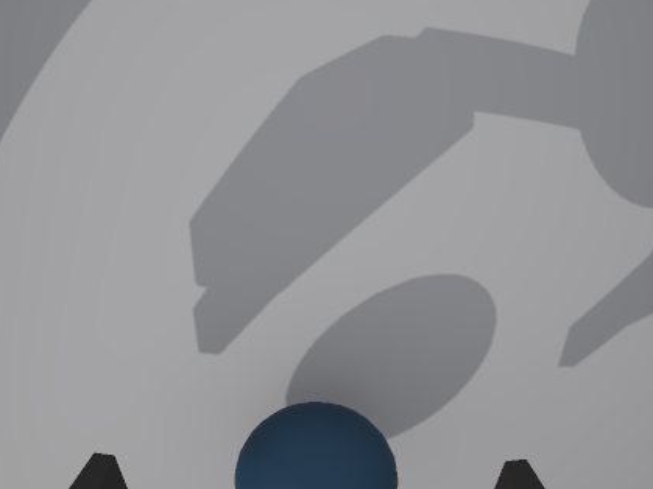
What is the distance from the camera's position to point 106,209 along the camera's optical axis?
10.3 centimetres

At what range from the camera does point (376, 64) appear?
92mm

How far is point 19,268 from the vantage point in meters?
0.11

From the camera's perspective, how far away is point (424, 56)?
0.09 meters

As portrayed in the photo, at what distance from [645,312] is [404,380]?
0.256 feet

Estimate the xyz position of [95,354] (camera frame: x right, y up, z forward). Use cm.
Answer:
(-6.9, -3.2, 11.8)

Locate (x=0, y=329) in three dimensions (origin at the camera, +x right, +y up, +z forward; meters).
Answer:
(-0.107, -0.025, 0.117)

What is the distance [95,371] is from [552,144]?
14.2 centimetres

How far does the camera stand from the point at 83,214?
0.340 ft

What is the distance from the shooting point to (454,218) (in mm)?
103

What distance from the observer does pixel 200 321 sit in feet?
0.37

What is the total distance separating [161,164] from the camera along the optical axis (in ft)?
0.33

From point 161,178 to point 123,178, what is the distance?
0.01 metres

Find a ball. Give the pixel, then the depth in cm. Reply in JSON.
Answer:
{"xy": [315, 480], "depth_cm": 8.6}

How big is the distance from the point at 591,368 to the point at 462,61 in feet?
0.32
